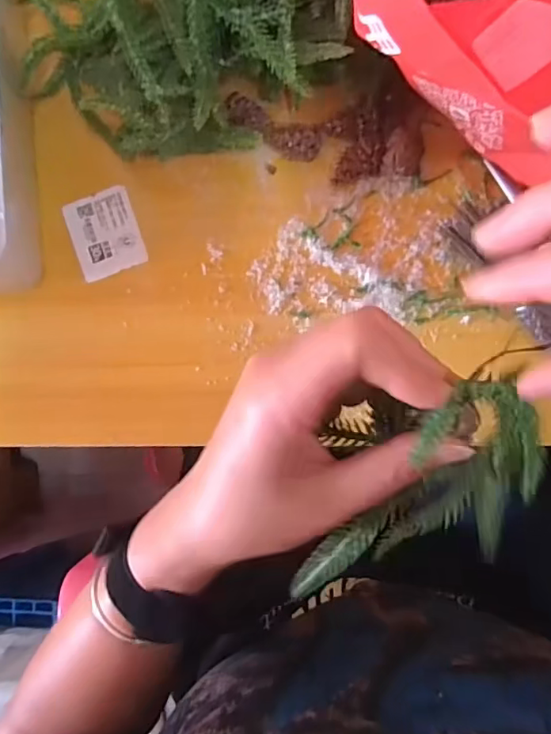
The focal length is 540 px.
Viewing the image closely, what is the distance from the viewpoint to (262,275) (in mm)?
388

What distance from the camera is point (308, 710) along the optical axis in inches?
8.06

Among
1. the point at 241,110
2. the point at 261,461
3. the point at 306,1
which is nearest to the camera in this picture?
the point at 261,461

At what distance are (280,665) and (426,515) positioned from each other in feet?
0.303

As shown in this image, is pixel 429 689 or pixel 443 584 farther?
pixel 443 584

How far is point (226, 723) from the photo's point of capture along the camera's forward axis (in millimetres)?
206

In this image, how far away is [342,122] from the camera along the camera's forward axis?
1.241 ft

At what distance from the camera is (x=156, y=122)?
344 mm

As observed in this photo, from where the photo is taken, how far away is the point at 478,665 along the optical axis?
218 mm

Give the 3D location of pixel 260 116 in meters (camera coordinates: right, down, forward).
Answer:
(-0.010, -0.168, 0.382)

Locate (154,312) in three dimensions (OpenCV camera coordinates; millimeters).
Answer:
(-87, -39, 391)

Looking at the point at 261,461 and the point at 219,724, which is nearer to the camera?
the point at 261,461

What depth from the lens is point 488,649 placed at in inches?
8.94

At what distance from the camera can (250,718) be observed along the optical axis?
20.6 centimetres

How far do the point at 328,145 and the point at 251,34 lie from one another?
0.086 meters

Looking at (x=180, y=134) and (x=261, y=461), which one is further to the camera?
(x=180, y=134)

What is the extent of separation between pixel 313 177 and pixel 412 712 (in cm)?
32.5

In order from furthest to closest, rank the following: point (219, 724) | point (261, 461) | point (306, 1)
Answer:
point (306, 1)
point (219, 724)
point (261, 461)

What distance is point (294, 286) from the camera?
1.268ft

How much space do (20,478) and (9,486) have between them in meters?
0.027

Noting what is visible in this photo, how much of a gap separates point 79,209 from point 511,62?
0.966ft

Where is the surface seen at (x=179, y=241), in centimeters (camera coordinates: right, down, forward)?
(-6.9, -8.8, 39.3)

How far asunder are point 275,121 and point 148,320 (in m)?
0.164
